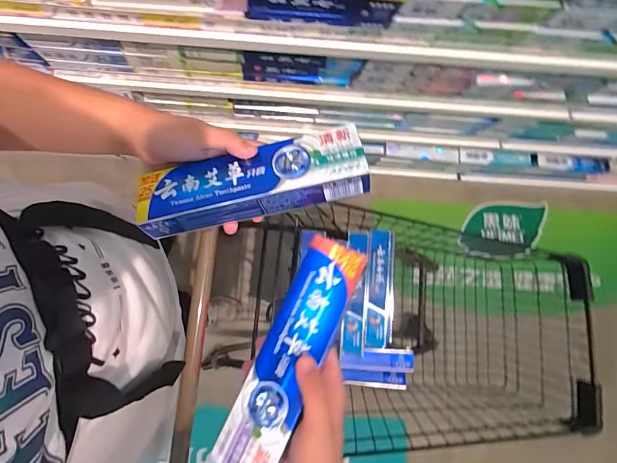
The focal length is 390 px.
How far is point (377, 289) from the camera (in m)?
0.725
